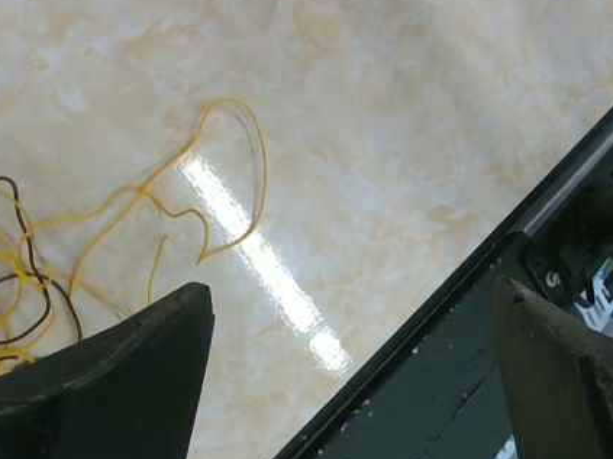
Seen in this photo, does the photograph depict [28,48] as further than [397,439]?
No

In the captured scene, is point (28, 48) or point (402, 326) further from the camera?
point (402, 326)

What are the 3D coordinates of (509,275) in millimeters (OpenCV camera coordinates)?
(170, 39, 463)

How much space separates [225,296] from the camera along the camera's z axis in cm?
35.8

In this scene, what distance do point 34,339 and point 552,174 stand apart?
432 mm

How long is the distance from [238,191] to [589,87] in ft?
1.256

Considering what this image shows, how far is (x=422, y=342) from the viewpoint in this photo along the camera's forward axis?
419mm

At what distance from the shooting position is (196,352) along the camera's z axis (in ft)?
0.448

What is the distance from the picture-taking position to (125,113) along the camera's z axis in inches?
13.44

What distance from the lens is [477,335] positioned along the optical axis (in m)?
0.441

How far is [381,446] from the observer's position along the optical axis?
1.290 feet

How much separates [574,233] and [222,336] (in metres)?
0.328

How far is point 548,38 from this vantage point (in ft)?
1.696

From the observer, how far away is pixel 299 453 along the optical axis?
371 millimetres

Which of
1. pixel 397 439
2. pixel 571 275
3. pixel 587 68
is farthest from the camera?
pixel 587 68

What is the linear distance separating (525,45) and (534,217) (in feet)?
0.524

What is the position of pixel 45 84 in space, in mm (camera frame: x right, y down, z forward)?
(-145, -81, 324)

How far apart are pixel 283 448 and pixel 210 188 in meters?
0.172

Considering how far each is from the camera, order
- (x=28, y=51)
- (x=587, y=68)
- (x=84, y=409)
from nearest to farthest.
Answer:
(x=84, y=409) < (x=28, y=51) < (x=587, y=68)

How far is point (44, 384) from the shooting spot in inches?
3.28

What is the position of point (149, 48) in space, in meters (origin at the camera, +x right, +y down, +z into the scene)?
(-0.095, -0.111, 0.351)

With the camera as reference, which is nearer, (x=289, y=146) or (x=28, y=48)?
(x=28, y=48)

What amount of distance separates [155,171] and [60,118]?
2.32 inches
